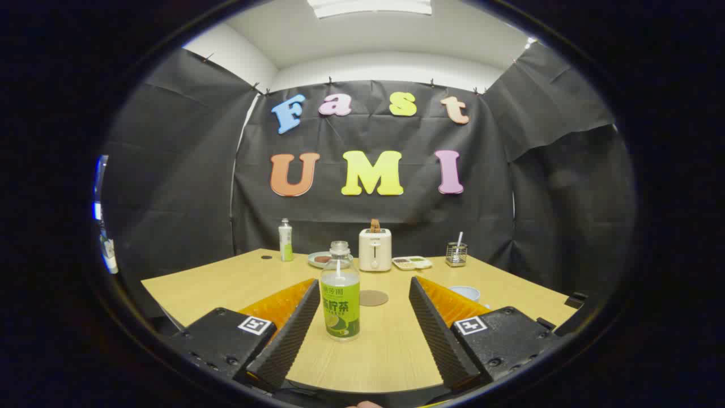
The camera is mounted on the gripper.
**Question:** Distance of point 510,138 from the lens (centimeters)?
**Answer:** Around 81 cm

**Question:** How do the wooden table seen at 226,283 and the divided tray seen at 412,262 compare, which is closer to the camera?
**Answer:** The wooden table

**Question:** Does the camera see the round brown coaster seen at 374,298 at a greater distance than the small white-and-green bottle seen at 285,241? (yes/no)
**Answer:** No

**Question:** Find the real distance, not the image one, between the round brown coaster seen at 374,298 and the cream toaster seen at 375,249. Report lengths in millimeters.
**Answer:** Around 237 mm

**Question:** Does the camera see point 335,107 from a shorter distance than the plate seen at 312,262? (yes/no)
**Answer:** No

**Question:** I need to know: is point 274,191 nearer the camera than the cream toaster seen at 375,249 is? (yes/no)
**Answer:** No

